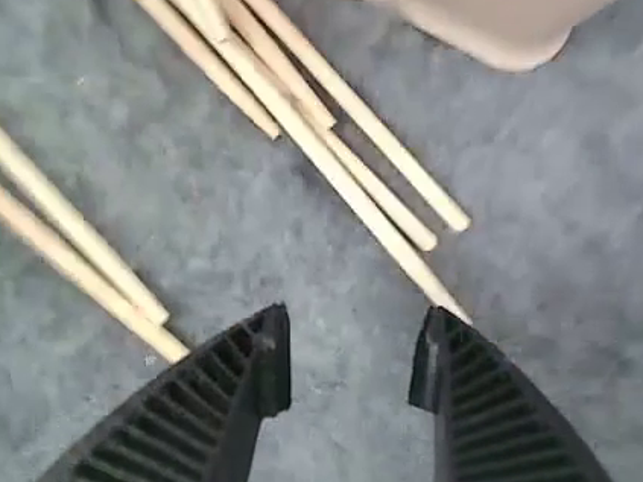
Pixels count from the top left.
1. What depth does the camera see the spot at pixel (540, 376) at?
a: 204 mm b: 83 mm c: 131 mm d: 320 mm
a
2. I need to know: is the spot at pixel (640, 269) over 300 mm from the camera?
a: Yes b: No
b
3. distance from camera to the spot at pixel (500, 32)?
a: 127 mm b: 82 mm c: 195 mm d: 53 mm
c
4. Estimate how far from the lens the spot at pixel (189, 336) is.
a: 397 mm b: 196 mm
b
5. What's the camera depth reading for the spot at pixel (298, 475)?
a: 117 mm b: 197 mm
b
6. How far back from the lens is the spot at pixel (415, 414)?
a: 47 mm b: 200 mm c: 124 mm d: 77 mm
b
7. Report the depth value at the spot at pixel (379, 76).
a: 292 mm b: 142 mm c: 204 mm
c
